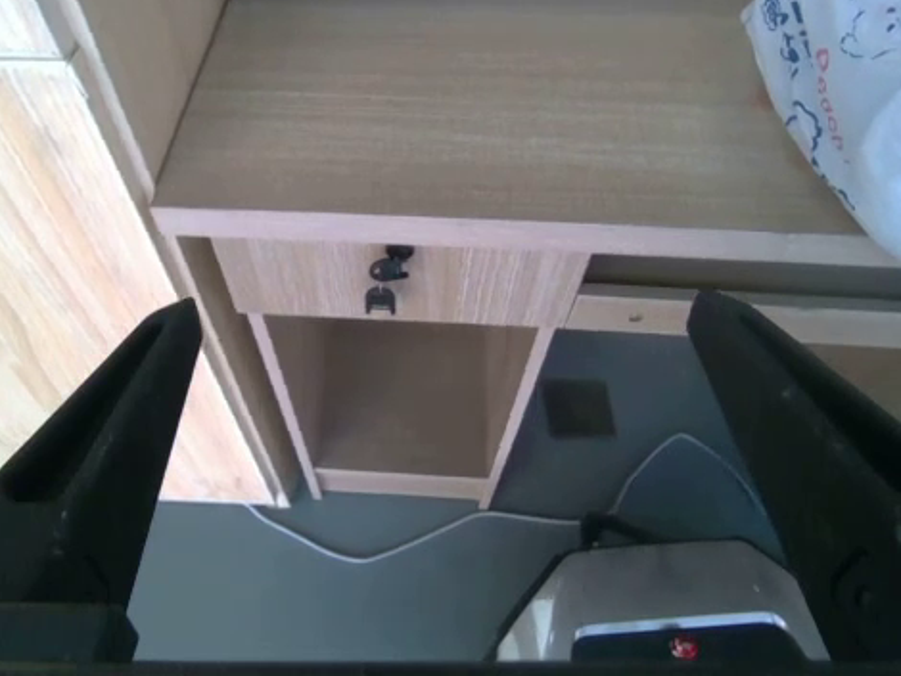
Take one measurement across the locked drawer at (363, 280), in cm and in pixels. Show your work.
Physical size ≈ 28.5 cm
Edges: (225, 274), (576, 290)
Size in pixels = √((576 − 225)² + (290 − 274)²) = 351 px
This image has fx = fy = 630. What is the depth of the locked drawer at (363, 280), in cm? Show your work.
Distance = focal length × physical size ÷ size in pixels = 630 × 28.5 ÷ 351 = 51.2 cm
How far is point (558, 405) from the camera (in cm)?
112.3
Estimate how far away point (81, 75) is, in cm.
35.4
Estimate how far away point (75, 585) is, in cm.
8.3
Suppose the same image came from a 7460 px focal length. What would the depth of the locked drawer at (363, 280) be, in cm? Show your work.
Distance = focal length × physical size ÷ size in pixels = 7460 × 28.5 ÷ 351 = 605.7 cm
